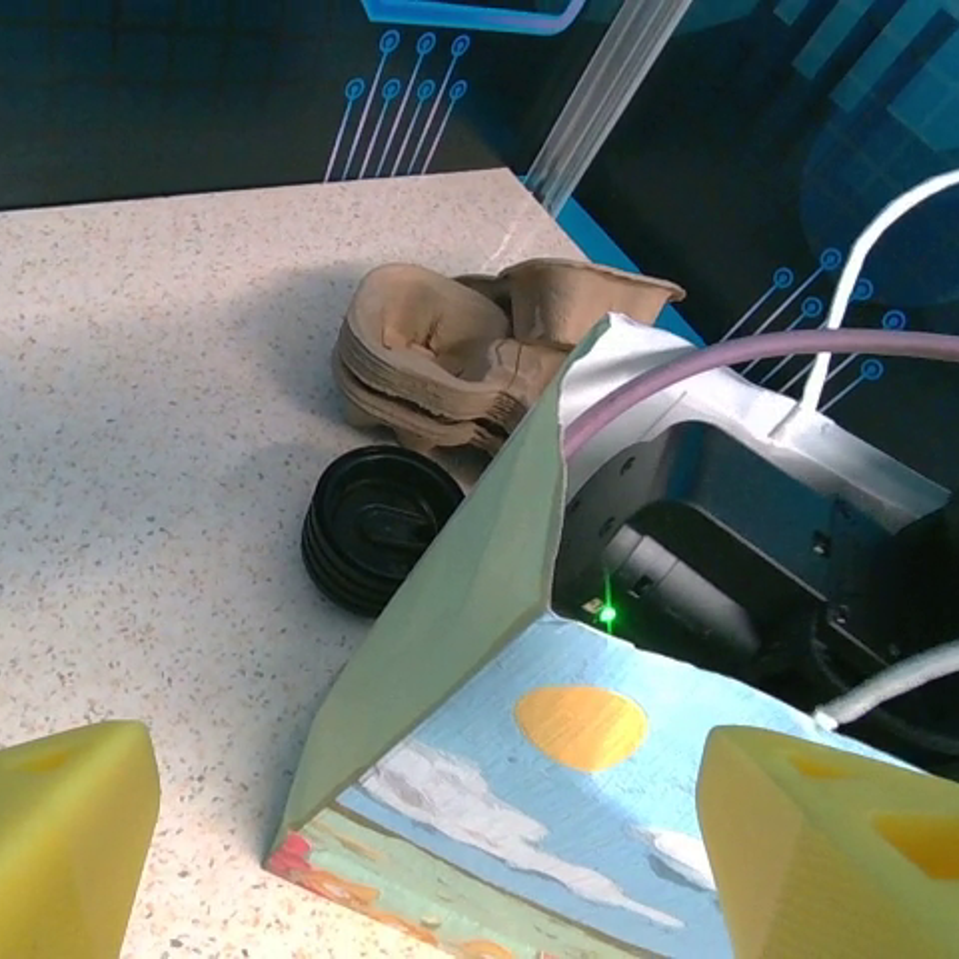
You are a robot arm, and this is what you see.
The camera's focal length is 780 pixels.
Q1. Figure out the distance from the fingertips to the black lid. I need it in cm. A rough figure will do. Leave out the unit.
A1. 35

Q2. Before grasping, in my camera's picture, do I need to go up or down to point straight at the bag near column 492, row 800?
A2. down

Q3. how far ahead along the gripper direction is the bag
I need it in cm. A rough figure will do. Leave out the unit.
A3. 8

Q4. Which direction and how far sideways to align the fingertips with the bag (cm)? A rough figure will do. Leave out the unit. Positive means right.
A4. +2

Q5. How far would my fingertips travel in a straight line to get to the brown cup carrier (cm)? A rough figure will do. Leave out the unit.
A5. 36

